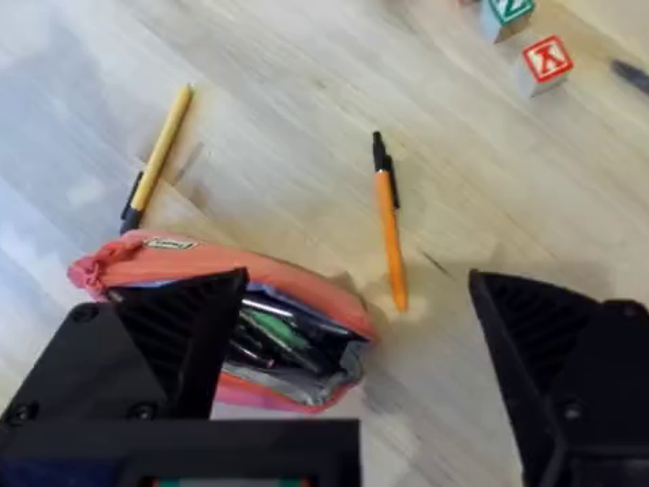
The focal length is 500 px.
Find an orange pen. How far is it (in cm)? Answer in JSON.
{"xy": [384, 171], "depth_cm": 39.5}
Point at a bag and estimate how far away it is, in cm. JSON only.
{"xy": [150, 257], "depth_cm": 34.1}
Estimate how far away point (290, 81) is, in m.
0.42
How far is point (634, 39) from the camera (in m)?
0.39
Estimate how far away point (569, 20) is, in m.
0.40
